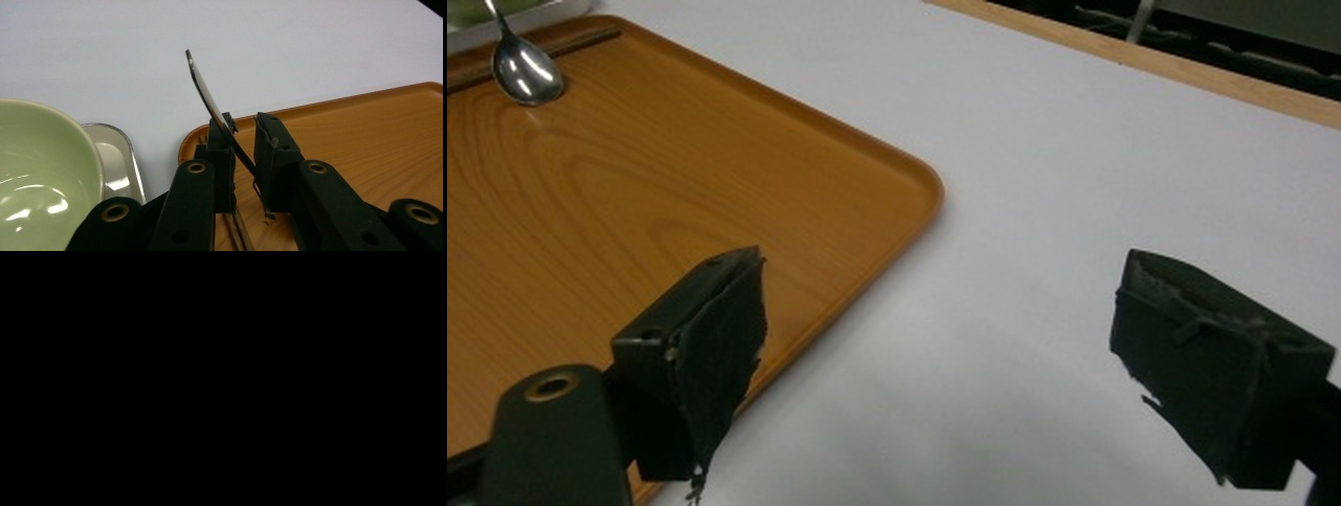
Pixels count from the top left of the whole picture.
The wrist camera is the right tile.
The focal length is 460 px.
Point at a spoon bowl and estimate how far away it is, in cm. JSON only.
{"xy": [523, 73], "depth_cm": 31.4}
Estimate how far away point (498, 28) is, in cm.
36.3
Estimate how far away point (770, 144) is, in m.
0.289
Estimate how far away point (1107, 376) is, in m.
0.193
